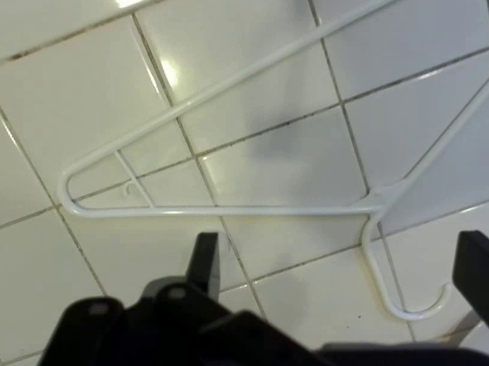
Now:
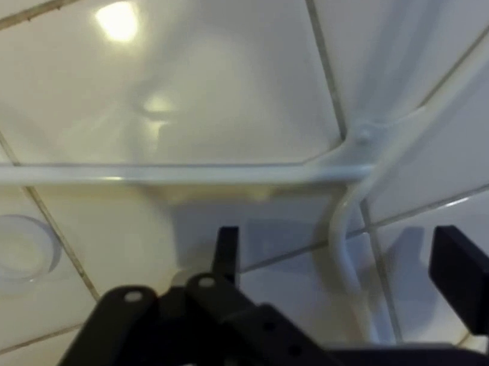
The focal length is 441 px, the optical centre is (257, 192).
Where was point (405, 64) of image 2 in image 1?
[395, 159]
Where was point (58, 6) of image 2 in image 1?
[244, 140]
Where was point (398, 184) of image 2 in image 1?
[396, 214]
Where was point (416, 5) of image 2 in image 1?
[399, 134]
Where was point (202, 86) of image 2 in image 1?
[302, 170]
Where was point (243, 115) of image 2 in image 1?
[320, 182]
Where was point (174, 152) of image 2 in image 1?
[287, 200]
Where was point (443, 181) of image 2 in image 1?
[419, 213]
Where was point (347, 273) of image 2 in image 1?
[371, 260]
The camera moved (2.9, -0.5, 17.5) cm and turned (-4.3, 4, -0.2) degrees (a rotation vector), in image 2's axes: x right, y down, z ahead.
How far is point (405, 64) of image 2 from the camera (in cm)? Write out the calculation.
Same point in image 1: (395, 159)
Lens distortion: small
With the camera's turn undone = (395, 159) rotated by (4.3, -4, 0.2) degrees = (363, 127)
Disparity in y = 127 − 64 = 63 px
Pixels from centre = 127 − 192 = -65 px
Depth = (focal length × move down − pixels from centre × move ahead) ÷ disparity = (441 × (-0.5) − (-65) × 17.5) ÷ 63 = (-220.5 − (-1137.5)) ÷ 63 = 917 ÷ 63 = 14.6 cm
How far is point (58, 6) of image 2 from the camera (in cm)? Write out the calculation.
Same point in image 1: (244, 140)
Lens distortion: small
With the camera's turn undone = (244, 140) rotated by (4.3, -4, 0.2) degrees = (213, 106)
Disparity in x = 213 − 58 = 155 px
Pixels from centre = 213 − 257 = -44 px
Depth = (focal length × move right − pixels from centre × move ahead) ÷ disparity = (441 × 2.9 − (-44) × 17.5) ÷ 155 = (1278.9 − (-770)) ÷ 155 = 2048.9 ÷ 155 = 13.2 cm
